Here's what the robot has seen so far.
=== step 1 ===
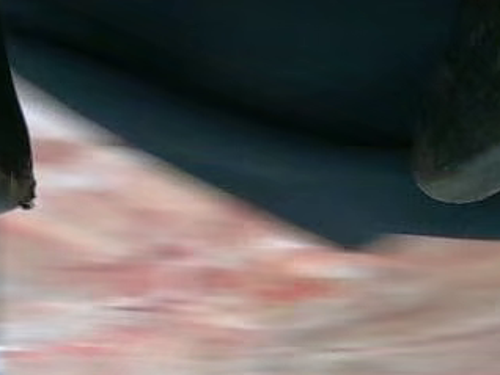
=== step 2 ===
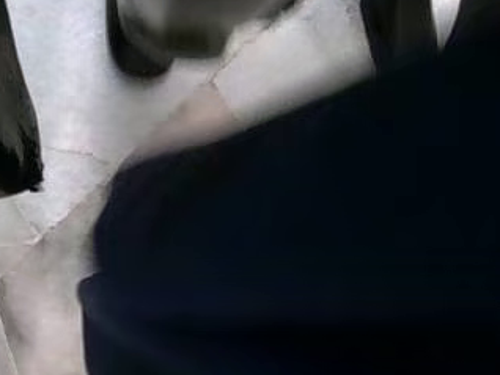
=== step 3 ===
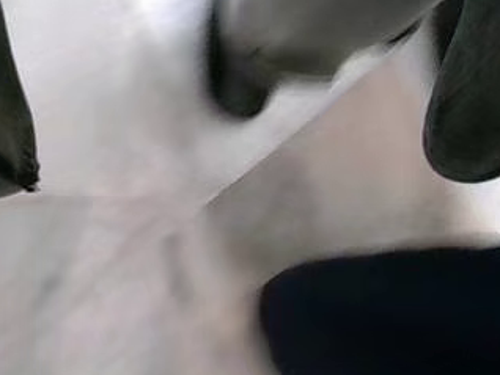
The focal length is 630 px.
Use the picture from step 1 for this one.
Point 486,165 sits 8.3 cm from the camera.
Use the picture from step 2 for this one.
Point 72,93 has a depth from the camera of 59.1 cm.
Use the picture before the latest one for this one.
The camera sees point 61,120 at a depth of 58.9 cm.
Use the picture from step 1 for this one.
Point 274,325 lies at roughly 52.6 cm from the camera.
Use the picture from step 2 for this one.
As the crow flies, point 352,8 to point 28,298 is 43.0 cm.
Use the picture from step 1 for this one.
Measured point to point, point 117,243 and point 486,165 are 30.5 cm apart.
